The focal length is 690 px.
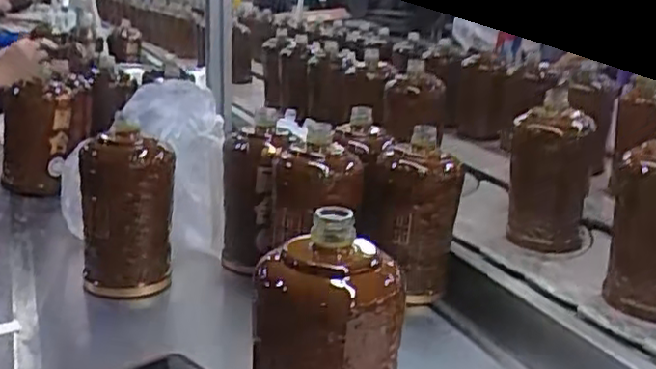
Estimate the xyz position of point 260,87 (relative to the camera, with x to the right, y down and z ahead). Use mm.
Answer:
(-190, -275, 1943)

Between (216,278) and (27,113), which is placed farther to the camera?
(27,113)

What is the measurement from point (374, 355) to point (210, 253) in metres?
0.429

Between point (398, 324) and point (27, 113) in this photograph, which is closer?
point (398, 324)

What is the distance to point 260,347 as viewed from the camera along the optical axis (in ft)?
1.376

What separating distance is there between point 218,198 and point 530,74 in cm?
76.6

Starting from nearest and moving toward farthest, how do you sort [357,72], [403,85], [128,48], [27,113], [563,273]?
[563,273] → [27,113] → [403,85] → [357,72] → [128,48]

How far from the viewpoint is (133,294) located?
27.20 inches

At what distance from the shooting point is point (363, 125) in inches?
32.30

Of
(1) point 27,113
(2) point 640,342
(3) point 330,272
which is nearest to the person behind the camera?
(3) point 330,272

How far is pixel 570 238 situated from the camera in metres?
0.823

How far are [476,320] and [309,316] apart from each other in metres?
0.375

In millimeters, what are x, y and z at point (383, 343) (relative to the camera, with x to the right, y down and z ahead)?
(32, 92, 398)

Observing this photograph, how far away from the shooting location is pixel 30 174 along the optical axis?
0.981 meters

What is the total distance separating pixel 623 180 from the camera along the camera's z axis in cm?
66.3

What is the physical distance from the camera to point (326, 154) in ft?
2.285

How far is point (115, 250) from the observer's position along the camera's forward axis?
69.3 cm

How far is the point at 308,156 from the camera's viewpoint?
27.57 inches

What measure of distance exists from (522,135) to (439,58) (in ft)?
2.549

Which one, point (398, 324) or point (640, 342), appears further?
point (640, 342)

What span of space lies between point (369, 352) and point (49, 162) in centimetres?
73.2

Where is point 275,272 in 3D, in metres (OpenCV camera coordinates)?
(-0.032, 0.054, 0.419)

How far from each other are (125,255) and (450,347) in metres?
0.332
